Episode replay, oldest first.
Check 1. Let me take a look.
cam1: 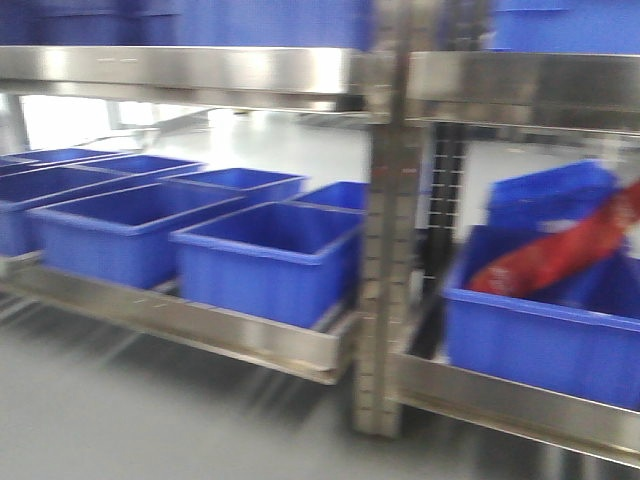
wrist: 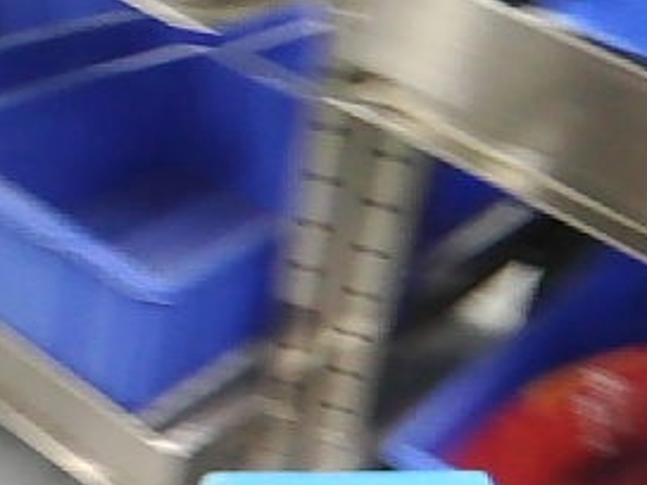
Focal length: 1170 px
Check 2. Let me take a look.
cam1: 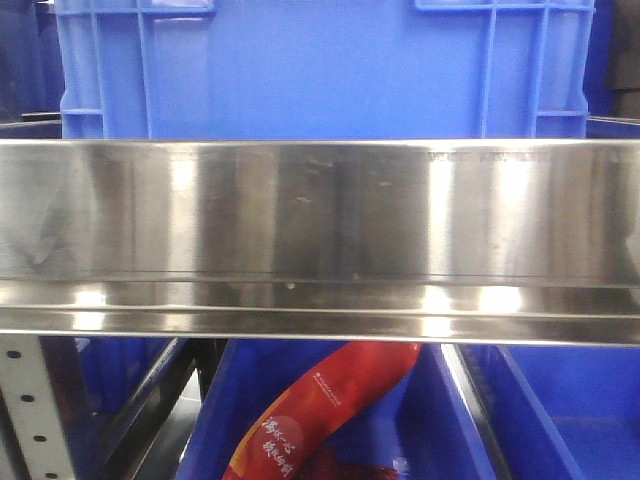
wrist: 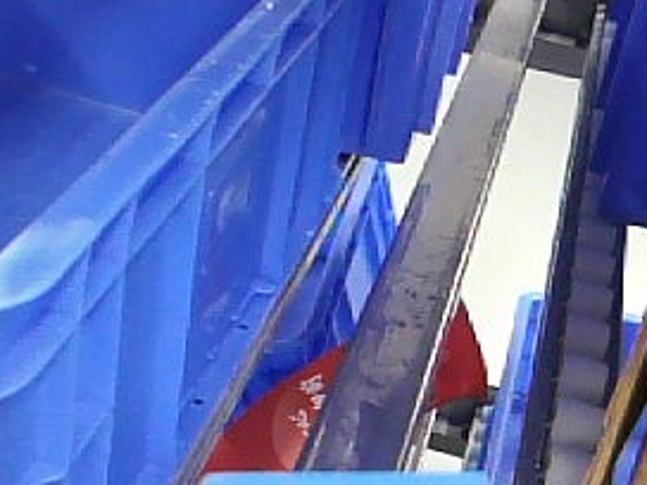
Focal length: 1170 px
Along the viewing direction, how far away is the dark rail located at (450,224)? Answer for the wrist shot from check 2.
576 mm
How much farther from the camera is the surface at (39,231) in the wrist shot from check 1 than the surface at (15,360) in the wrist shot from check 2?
863 mm
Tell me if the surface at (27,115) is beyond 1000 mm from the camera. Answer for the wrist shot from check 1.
yes
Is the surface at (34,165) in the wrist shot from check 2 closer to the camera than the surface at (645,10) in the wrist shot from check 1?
yes
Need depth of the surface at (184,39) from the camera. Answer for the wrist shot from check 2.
655 mm
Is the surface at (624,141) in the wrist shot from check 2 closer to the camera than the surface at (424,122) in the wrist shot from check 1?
yes
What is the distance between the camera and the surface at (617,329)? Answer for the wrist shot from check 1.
1347 mm
